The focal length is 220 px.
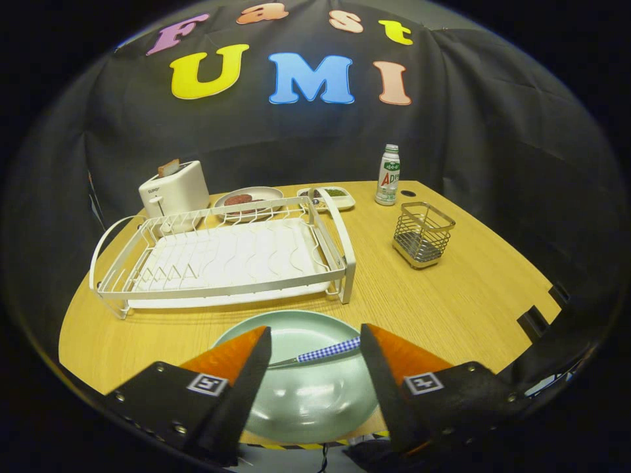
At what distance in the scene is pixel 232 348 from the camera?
10.2cm

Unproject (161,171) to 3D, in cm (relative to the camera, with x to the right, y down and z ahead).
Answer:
(-38.6, -19.3, 41.5)

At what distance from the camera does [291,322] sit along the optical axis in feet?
0.794

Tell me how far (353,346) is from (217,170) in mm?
815

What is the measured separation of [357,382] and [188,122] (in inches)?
37.74

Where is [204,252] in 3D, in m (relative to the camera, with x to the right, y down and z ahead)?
(-0.217, 0.034, 0.383)

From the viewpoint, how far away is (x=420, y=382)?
0.058 metres

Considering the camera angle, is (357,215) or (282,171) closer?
(357,215)

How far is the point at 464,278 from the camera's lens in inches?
12.00

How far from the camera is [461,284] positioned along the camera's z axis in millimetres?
292

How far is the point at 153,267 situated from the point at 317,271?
32.4 centimetres

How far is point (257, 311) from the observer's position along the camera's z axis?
269 mm

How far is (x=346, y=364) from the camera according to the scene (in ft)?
0.631

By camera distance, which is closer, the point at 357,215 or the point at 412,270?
the point at 412,270

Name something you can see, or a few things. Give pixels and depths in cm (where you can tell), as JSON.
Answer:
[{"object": "white bottle", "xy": [388, 176], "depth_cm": 53.9}, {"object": "small tray", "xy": [332, 196]}, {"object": "spoon", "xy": [324, 353], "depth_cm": 19.4}, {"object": "white toaster", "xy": [175, 188], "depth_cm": 39.6}, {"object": "white dish rack", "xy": [222, 259], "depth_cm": 36.7}, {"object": "pale green plate", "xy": [301, 387], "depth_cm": 16.9}]

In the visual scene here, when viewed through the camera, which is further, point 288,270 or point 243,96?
point 243,96

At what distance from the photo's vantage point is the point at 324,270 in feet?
1.130

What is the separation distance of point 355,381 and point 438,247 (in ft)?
0.980
